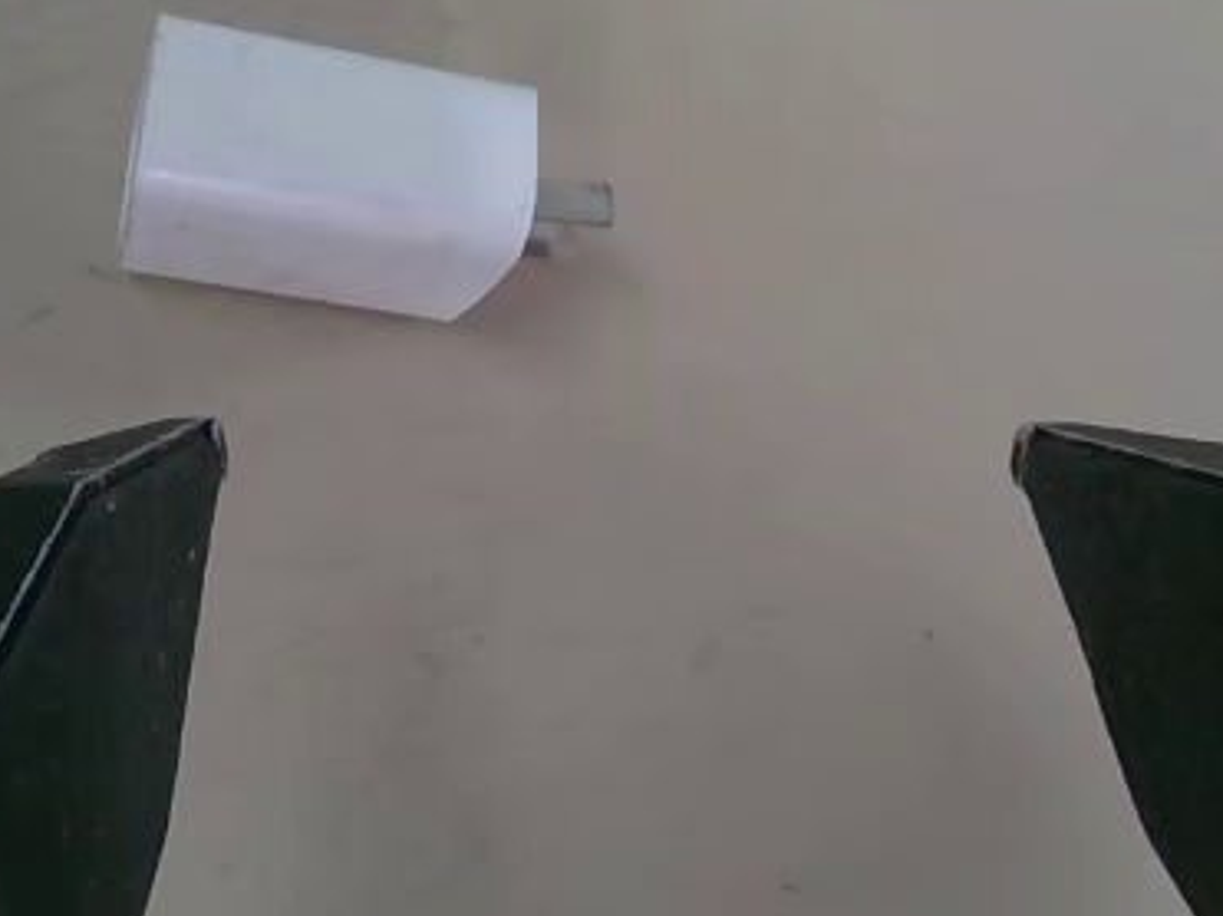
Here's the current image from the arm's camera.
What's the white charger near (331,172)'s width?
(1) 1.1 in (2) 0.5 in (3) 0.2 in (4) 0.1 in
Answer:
(1) 1.1 in
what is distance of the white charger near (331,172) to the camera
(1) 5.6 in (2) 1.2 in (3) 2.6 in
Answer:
(1) 5.6 in
